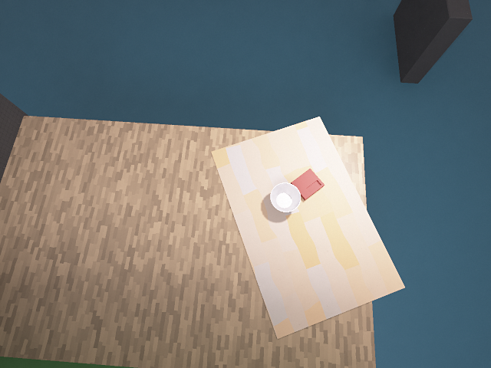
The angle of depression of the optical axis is 71 deg.
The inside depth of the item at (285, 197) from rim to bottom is 3.5 cm.
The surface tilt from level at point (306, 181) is 1 deg.
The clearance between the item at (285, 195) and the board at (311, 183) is 1.7 cm.
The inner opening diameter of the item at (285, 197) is 8.6 cm.
